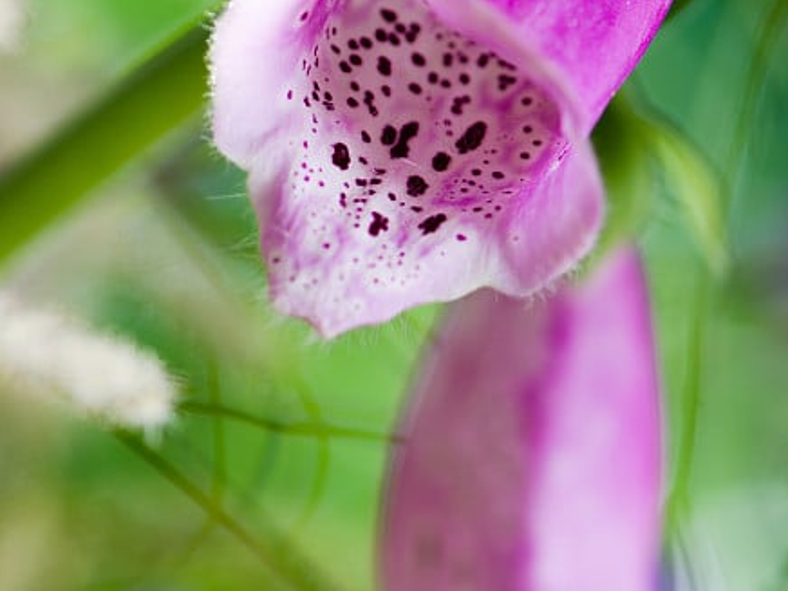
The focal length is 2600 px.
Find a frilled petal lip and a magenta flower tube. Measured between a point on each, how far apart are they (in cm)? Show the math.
Frilled petal lip: at (275, 116), depth ≈ 15.6 cm
Magenta flower tube: at (461, 47), depth ≈ 15.4 cm
Difference in the image plane ≈ 1.2 cm
Depth difference = 15.6 − 15.4 = 0.2 cm
Total distance = √(difference in the image plane² + depth difference²) = √(1.2² + 0.2²) = 1.2 cm
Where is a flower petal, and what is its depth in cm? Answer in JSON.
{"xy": [517, 517], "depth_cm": 20.3}
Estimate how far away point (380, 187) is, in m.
0.159
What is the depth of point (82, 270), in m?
0.236
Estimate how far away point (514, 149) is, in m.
0.155
